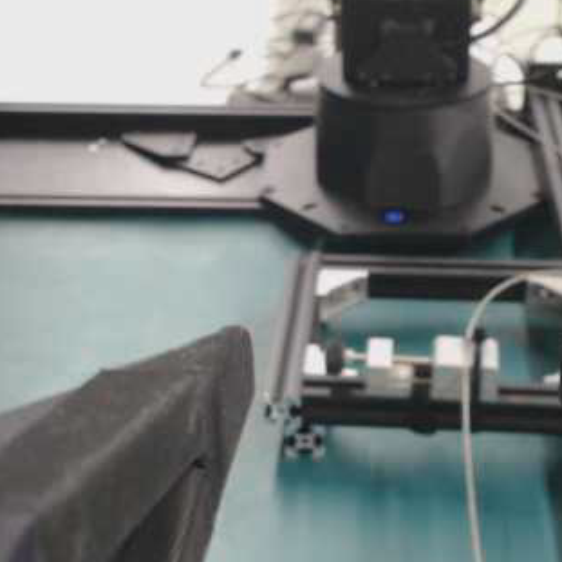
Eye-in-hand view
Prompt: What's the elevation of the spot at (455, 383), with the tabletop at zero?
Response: Measured up from the tabletop, the spot at (455, 383) is at 38 mm.

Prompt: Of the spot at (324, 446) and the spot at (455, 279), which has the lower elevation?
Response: The one that's lower is the spot at (324, 446).

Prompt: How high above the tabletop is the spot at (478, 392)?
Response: Relative to the tabletop, the height of the spot at (478, 392) is 32 mm.

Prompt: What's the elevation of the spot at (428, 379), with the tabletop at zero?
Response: Measured up from the tabletop, the spot at (428, 379) is at 35 mm.

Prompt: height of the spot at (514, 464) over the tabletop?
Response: Relative to the tabletop, the height of the spot at (514, 464) is 0 mm.

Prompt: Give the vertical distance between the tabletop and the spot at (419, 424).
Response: The spot at (419, 424) is 17 mm above the tabletop.

